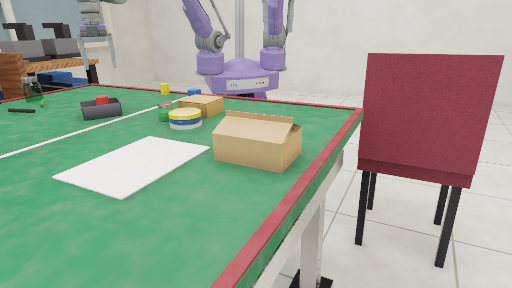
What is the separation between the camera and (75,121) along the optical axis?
3.630 feet

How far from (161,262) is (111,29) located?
5.840 m

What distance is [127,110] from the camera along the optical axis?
4.052 ft

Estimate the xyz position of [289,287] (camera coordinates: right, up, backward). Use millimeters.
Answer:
(142, -609, -1325)

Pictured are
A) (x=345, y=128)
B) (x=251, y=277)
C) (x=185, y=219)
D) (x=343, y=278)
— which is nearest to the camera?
(x=251, y=277)

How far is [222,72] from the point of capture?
1654 mm

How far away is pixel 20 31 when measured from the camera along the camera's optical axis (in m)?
3.340

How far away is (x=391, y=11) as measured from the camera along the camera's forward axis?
4.236 metres

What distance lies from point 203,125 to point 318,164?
46.2 centimetres

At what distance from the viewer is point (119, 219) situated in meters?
0.535

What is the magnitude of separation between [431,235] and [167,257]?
1636 mm

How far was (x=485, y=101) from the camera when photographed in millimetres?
1111

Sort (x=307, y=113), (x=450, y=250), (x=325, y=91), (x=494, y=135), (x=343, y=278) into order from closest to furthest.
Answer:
1. (x=307, y=113)
2. (x=343, y=278)
3. (x=450, y=250)
4. (x=494, y=135)
5. (x=325, y=91)

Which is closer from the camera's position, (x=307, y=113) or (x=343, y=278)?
(x=307, y=113)

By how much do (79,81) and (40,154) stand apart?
12.477 ft

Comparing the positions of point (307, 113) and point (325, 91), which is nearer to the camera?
point (307, 113)

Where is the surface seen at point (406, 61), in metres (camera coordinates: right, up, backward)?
(0.570, 0.313, -1.184)

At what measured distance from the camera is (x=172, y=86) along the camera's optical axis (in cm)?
592.1

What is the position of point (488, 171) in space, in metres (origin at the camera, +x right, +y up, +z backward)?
(1.732, -0.205, -2.326)

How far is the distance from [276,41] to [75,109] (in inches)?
39.91

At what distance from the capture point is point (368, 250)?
1.556m

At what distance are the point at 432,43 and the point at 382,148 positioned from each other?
3601mm

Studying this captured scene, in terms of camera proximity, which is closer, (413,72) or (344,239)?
(413,72)
